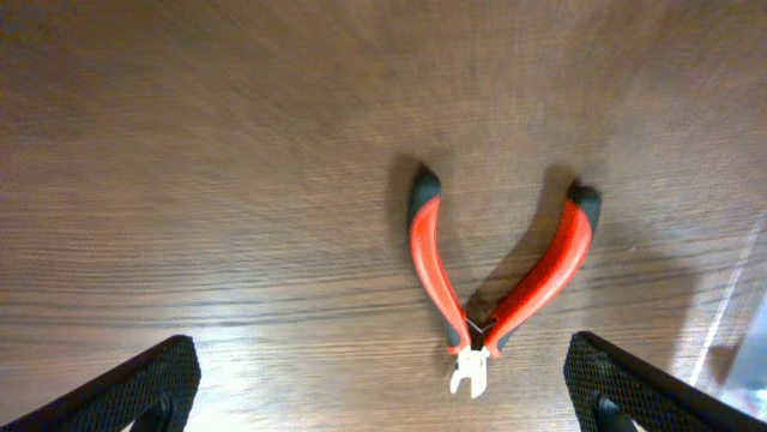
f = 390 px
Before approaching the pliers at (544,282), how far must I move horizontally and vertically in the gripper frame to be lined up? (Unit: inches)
Right: 3 in, down: 1 in.

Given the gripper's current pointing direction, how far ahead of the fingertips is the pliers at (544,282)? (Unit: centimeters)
6 cm.

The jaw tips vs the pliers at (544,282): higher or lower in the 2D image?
Lower.

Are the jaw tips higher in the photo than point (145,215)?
No.

